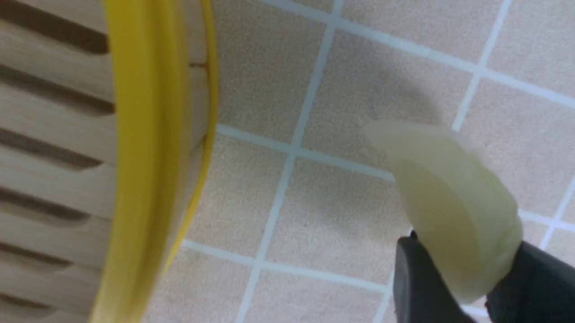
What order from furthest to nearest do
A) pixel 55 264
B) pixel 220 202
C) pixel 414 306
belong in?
pixel 220 202
pixel 55 264
pixel 414 306

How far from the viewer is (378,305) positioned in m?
0.146

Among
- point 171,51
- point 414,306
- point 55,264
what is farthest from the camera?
point 55,264

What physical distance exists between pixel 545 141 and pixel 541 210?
0.024 metres

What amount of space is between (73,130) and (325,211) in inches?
3.01

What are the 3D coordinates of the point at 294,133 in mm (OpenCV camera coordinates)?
(-1, -11, 127)

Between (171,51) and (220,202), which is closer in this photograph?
(171,51)

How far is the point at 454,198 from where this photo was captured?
106 mm

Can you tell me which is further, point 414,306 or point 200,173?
point 200,173

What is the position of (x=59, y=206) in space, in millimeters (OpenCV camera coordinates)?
(-60, 10, 103)

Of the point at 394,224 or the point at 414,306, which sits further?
the point at 394,224

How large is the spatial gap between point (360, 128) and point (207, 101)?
48 millimetres

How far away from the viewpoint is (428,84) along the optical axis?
0.417 ft

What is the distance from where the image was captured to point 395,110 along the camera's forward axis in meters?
0.128

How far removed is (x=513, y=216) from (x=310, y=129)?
61 millimetres

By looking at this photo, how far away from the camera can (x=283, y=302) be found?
0.467 ft

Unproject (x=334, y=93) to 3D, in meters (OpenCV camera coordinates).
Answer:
(0.012, -0.023, 0.125)

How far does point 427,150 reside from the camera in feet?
0.379

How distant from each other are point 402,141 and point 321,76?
3.1cm

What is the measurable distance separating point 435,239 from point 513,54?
0.211ft

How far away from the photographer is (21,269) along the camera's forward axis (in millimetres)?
103

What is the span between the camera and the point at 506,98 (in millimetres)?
131

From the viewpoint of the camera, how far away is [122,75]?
5.8 cm
